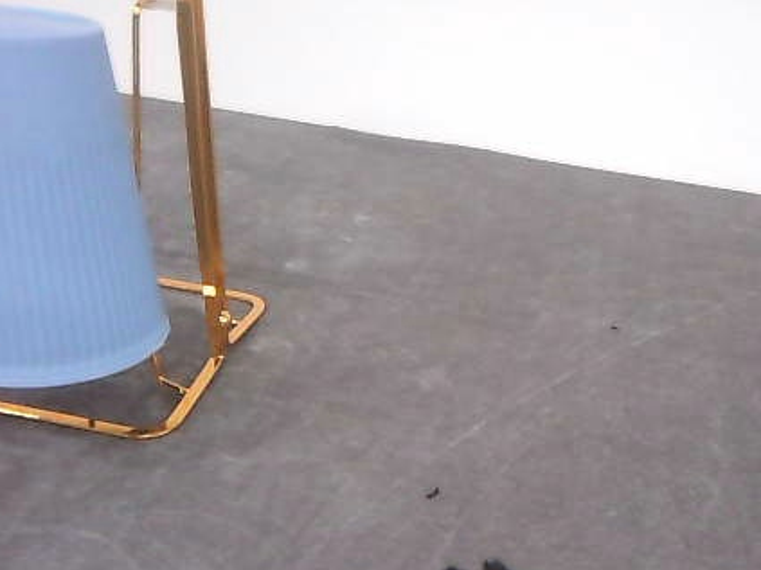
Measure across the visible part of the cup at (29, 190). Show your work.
Physical span ≈ 11.7 cm
Edge pixels: (14, 7), (47, 387)
Apparent span = √((47 − 14)² + (387 − 7)²) = 381 px
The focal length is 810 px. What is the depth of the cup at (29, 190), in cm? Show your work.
Distance from the camera = focal length × physical span ÷ apparent span = 810 × 11.7 ÷ 381 = 24.9 cm
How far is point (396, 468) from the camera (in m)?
0.325
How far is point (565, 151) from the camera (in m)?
0.677
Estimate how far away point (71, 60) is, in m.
0.243
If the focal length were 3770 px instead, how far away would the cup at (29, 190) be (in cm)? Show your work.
Distance from the camera = focal length × physical span ÷ apparent span = 3770 × 11.7 ÷ 381 = 115.8 cm
